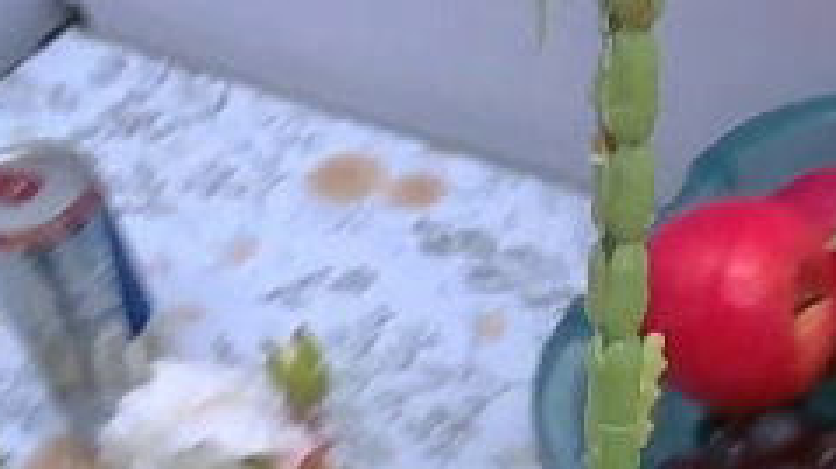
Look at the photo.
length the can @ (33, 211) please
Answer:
About 4.0 inches.
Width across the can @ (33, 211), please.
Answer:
About 1.8 inches.
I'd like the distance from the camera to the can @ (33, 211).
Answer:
About 18.9 inches.
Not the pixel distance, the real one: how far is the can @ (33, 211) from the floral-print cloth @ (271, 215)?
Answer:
About 7.9 inches.
